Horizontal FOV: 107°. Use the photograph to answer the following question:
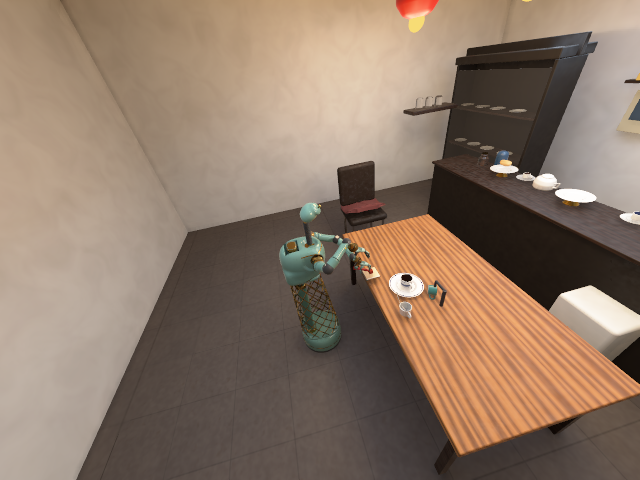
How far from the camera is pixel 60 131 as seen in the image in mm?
2415

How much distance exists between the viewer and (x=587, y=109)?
3.17 m

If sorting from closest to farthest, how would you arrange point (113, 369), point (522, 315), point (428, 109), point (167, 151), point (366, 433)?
point (522, 315), point (366, 433), point (113, 369), point (428, 109), point (167, 151)

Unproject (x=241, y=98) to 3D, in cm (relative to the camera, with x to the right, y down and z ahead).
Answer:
(-122.5, -220.9, 372.8)

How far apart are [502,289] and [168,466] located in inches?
113.64

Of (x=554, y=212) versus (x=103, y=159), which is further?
(x=103, y=159)

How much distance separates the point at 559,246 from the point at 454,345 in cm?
155.9

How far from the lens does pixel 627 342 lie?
5.810 ft

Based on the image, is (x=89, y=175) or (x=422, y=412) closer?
(x=422, y=412)

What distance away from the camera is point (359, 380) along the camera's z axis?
84.07 inches

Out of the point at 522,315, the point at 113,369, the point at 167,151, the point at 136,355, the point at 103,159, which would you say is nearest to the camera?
the point at 522,315

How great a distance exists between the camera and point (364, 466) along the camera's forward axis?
5.511 ft

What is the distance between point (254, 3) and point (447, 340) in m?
4.47

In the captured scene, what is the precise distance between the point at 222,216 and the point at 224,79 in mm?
2313

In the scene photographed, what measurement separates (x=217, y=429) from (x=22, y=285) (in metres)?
1.85

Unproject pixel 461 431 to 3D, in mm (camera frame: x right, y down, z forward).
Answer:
(703, 951, 1187)

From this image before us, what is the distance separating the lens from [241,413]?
2.05 meters

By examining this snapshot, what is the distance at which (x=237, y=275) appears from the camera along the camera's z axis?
3507mm

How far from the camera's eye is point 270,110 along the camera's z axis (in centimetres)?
390.0

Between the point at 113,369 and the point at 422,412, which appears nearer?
the point at 422,412

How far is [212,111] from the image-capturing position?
147.34 inches

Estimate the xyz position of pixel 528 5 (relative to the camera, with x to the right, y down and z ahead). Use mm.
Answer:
(3100, -3486, 3550)

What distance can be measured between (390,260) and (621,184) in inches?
132.35
